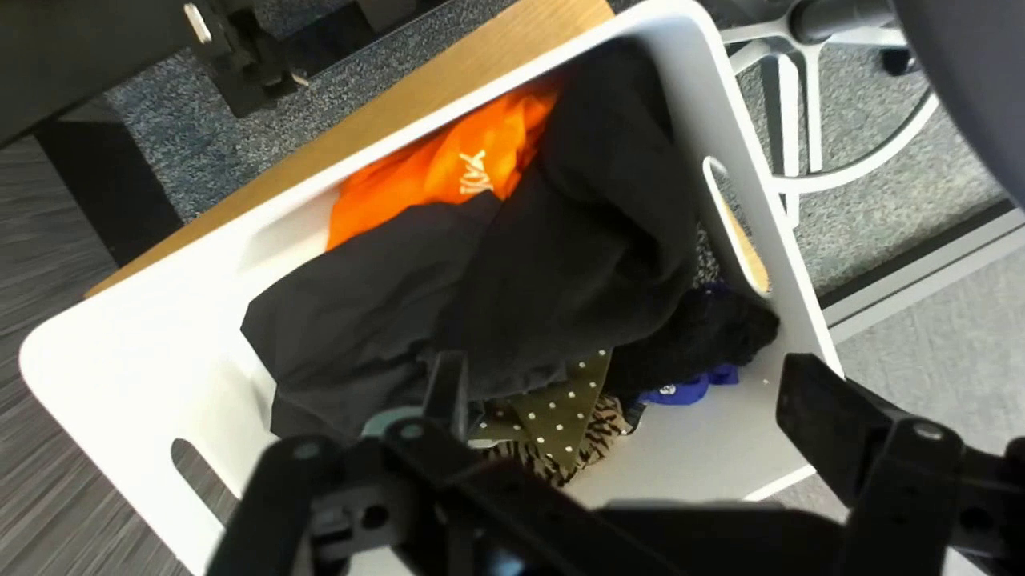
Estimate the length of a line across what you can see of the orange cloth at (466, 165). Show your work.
Real size ≈ 17.4 cm
Edges: (327, 239), (543, 126)
Size in the image = sqrt((543 - 327)^2 + (239 - 126)^2) = 244 px
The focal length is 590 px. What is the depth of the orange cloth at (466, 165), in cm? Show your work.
Depth = focal length * real size / size in the image = 590 * 17.4 / 244 = 42.1 cm
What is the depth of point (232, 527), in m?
0.09
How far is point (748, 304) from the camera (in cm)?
36.9
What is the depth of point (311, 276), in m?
0.40
